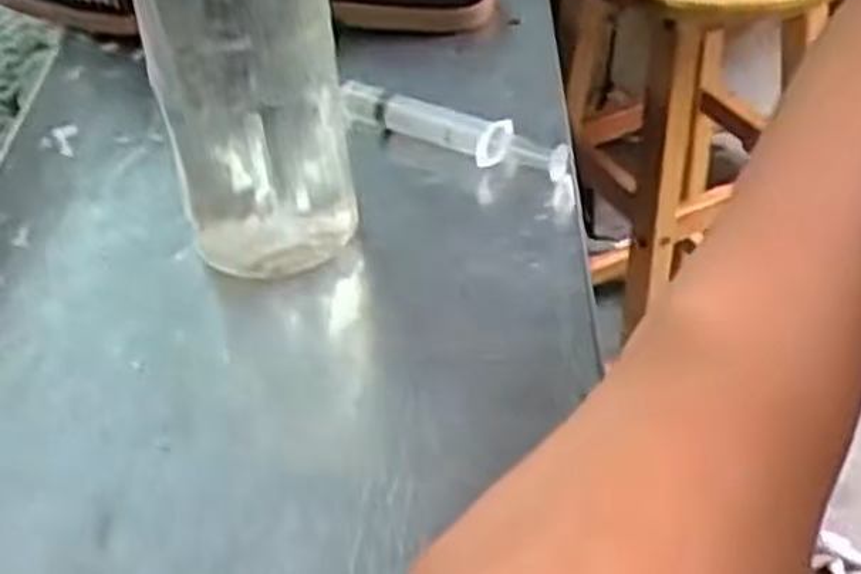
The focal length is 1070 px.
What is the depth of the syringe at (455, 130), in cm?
46.9
